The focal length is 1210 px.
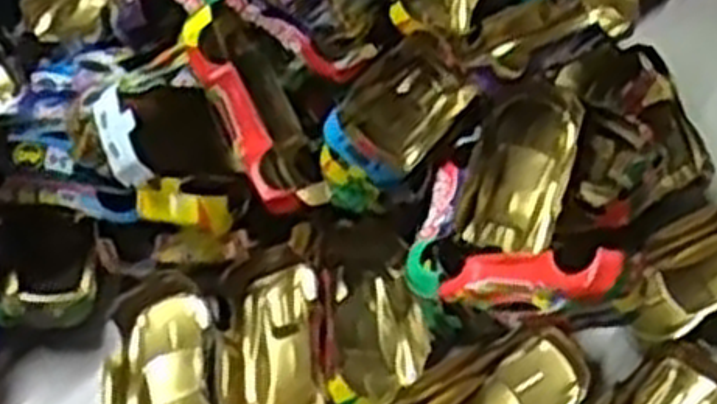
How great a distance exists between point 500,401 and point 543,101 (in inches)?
4.00

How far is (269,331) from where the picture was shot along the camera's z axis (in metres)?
0.35

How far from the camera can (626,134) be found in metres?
0.36

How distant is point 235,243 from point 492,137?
8.4 cm

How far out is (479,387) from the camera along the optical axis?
1.053 ft

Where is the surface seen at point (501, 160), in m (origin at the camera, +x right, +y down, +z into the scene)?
(0.044, -0.013, 0.371)

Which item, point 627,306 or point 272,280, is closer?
point 627,306

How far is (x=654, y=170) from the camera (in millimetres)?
351

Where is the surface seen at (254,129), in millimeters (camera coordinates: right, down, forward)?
(-29, -20, 348)

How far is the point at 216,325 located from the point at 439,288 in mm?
65

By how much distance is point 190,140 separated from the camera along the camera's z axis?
378 millimetres

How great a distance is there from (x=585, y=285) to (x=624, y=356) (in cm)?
4.5

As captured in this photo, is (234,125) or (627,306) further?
(234,125)

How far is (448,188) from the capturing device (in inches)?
14.03

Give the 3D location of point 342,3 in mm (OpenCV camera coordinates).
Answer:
(-5, -64, 399)

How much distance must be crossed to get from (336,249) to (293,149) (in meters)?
0.03

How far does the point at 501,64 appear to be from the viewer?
0.39m

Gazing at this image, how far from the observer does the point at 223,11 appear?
371mm

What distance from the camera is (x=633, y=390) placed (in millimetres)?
322

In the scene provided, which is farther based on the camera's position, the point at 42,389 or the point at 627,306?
the point at 42,389

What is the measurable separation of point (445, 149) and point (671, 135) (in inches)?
3.14
